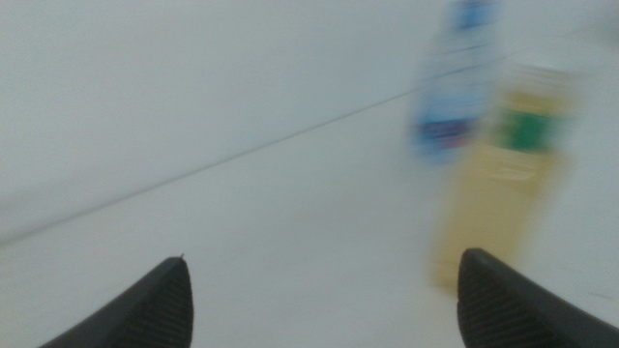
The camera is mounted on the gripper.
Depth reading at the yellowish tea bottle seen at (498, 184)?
About 31.3 centimeters from the camera.
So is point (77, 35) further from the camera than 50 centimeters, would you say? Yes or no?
No
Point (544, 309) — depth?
Roughly 8.4 centimeters.
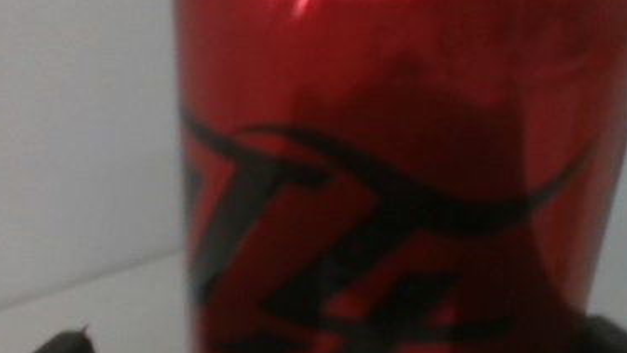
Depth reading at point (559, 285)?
About 21.9 centimeters from the camera.
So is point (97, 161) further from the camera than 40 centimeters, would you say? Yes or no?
No
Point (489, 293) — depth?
Roughly 20.2 centimeters.
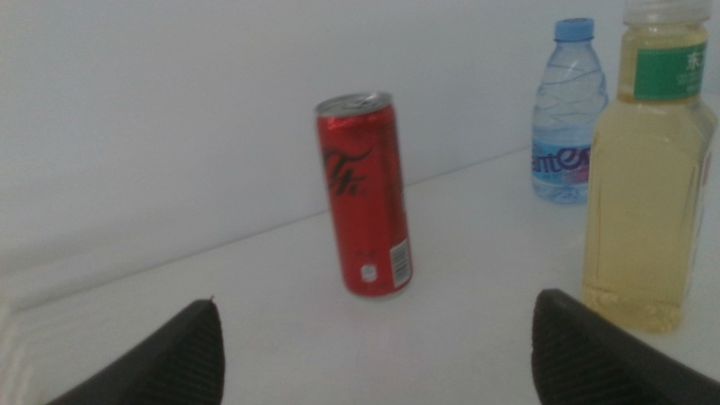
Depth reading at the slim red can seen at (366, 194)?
About 33.9 centimeters from the camera.
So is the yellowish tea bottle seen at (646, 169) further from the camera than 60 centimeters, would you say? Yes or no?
No
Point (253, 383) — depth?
Roughly 33.9 centimeters.
